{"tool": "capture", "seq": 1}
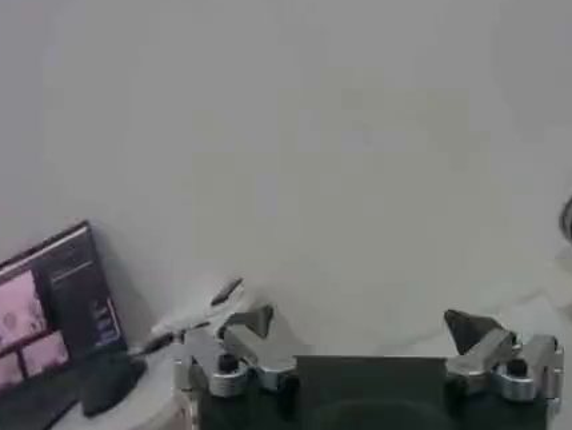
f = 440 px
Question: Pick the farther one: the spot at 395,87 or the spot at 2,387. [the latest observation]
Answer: the spot at 2,387

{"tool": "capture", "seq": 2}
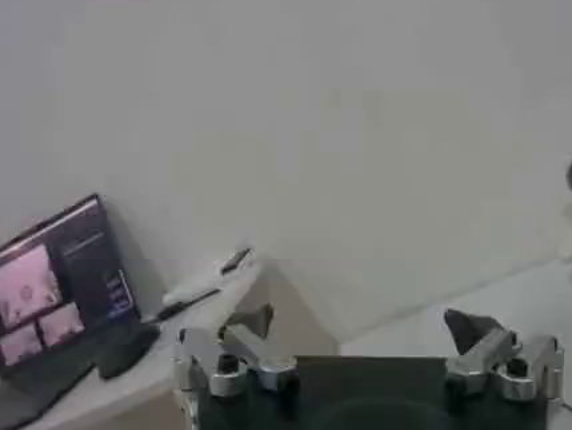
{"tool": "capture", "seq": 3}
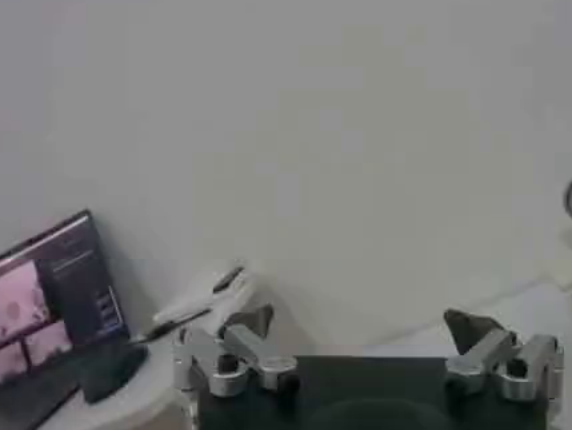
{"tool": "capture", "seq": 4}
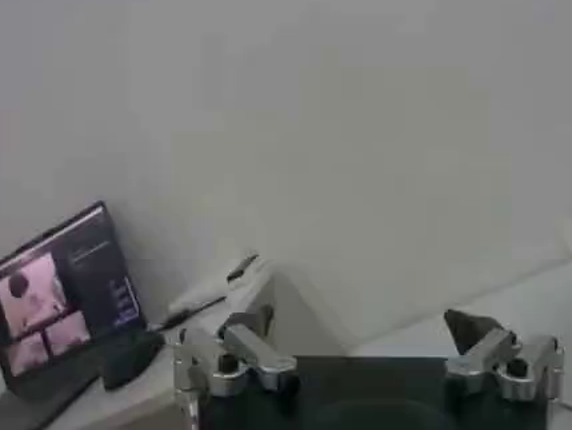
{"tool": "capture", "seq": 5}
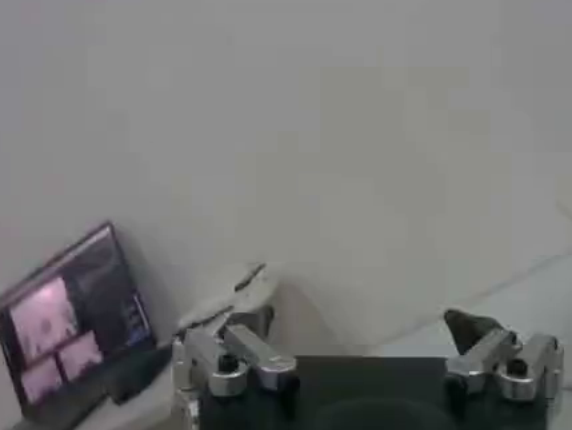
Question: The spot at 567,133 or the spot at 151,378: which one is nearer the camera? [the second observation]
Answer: the spot at 151,378

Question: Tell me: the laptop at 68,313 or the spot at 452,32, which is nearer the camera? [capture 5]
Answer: the spot at 452,32

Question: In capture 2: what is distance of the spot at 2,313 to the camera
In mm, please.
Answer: 972 mm

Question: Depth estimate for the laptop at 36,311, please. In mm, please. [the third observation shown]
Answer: 911 mm

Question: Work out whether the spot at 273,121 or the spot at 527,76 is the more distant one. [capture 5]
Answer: the spot at 273,121

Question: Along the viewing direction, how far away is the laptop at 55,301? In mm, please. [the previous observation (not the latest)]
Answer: 922 mm

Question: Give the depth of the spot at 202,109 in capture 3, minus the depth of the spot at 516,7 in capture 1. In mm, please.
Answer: 179 mm

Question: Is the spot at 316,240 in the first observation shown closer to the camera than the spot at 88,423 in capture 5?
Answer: no

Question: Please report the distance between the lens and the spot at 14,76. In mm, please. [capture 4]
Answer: 874 mm

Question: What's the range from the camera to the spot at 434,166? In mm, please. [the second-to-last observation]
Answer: 679 mm

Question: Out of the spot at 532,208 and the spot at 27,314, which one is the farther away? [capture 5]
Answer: the spot at 27,314

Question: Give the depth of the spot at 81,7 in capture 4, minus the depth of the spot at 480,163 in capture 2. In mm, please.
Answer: 130 mm

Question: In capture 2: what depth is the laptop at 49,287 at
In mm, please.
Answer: 926 mm

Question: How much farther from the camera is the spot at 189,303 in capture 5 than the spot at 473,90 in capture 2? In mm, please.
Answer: 236 mm

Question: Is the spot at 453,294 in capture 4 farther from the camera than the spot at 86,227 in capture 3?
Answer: no

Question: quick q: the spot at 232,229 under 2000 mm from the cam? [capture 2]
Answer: yes

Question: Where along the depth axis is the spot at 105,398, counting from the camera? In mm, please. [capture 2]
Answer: 555 mm

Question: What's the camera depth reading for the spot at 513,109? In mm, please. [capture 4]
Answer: 619 mm

